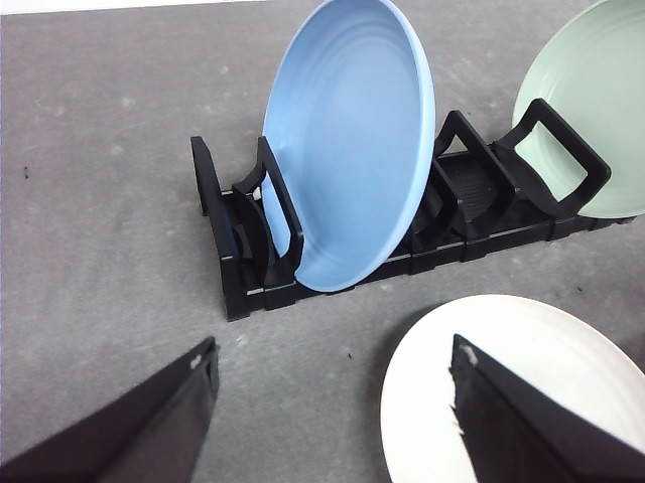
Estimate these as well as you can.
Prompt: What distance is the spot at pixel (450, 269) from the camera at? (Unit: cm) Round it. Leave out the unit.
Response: 40

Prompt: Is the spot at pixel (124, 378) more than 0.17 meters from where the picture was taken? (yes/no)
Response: Yes

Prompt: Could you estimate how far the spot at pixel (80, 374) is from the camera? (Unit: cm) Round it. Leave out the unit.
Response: 31

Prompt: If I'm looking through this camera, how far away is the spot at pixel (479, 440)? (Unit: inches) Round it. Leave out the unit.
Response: 4

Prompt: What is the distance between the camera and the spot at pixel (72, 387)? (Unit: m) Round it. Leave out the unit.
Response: 0.31

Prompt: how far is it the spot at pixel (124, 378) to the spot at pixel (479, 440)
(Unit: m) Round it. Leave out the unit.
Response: 0.28

